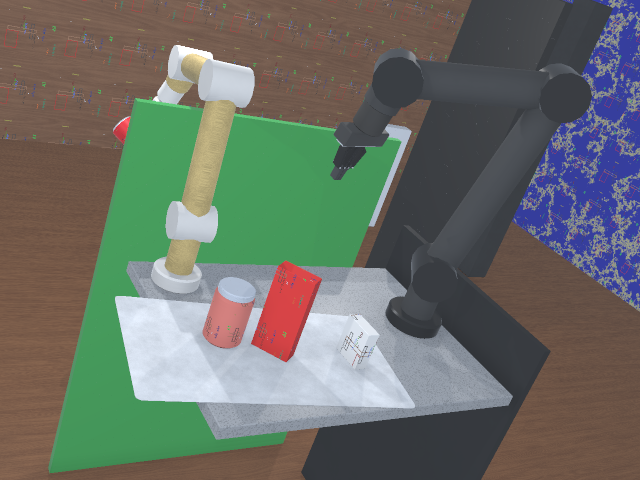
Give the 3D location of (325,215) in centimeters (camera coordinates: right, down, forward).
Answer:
(1.5, -6.7, 207.7)

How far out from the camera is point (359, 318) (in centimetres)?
159.7

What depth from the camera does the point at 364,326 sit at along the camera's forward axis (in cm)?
157.3

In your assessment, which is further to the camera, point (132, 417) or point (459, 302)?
point (132, 417)

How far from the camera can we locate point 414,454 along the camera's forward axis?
1.977 metres

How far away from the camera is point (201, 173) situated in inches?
60.46

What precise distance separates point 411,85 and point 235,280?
528mm

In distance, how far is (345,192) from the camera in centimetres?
206.9

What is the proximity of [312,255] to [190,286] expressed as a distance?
57.1 centimetres

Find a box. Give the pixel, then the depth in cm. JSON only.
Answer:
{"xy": [286, 310], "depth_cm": 148.8}

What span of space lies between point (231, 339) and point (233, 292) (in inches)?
3.95

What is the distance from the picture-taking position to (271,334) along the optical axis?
151.6 centimetres

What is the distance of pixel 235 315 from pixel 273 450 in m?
1.136

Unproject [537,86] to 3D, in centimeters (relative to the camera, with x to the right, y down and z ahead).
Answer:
(44.8, -31.6, 156.2)

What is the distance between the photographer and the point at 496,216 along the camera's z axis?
4.117 m

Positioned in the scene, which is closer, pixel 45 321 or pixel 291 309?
pixel 291 309

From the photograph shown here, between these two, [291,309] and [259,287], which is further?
[259,287]

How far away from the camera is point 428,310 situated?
5.892ft
